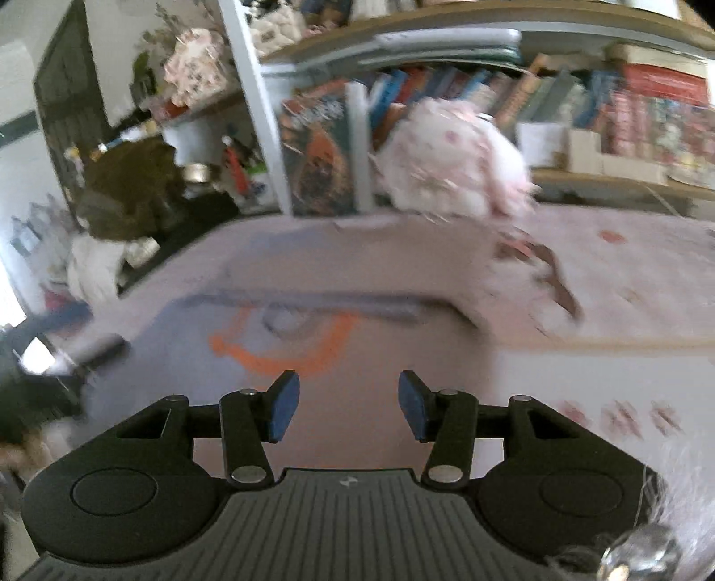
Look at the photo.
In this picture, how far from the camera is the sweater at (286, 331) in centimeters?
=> That's 30.1 centimetres.
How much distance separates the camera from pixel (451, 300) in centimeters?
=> Approximately 26.4 centimetres.
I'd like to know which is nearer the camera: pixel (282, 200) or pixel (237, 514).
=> Going with pixel (237, 514).
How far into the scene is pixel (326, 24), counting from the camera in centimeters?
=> Depth: 45.2 centimetres.
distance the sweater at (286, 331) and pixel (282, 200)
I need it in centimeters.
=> roughly 42.8 centimetres
